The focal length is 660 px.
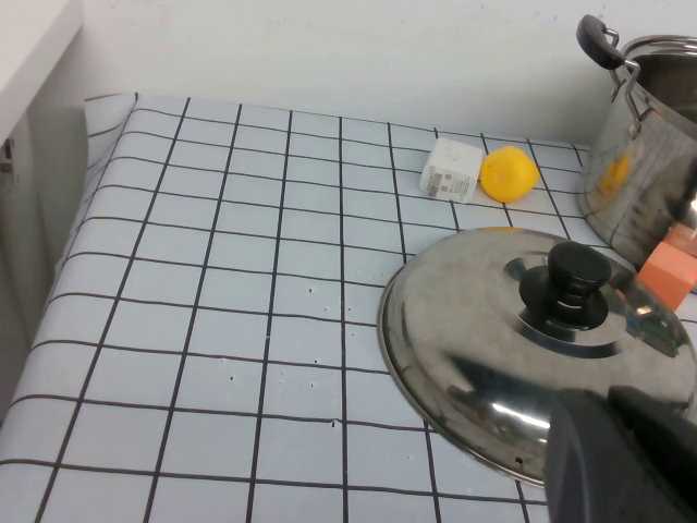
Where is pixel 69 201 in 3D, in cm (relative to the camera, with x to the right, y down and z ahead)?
(-28.7, -7.3, 69.1)

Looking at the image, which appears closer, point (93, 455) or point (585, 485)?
point (585, 485)

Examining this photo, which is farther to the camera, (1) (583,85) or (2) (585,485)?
(1) (583,85)

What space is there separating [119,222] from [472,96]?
36.9 centimetres

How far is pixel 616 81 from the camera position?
0.48 meters

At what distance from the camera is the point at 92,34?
588mm

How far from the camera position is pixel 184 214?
486 millimetres

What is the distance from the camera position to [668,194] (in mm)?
488

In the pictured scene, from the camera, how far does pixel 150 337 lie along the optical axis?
0.39 meters

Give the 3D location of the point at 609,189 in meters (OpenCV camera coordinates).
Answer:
(0.214, -0.066, 0.536)

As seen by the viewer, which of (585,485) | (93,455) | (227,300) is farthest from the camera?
(227,300)

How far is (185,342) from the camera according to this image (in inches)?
15.35

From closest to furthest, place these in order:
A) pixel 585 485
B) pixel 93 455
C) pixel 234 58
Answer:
pixel 585 485
pixel 93 455
pixel 234 58

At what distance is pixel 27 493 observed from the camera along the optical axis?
305 millimetres

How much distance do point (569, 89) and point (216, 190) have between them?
0.37m

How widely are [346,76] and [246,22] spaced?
0.10m

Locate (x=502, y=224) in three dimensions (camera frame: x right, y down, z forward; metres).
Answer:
(0.131, -0.038, 0.543)

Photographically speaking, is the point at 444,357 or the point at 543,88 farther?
the point at 543,88

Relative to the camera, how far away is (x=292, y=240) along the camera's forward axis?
1.582ft

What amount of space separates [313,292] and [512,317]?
0.434ft

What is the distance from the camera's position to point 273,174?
546mm

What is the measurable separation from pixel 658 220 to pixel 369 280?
0.748 ft

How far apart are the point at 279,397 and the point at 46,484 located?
12.2 cm
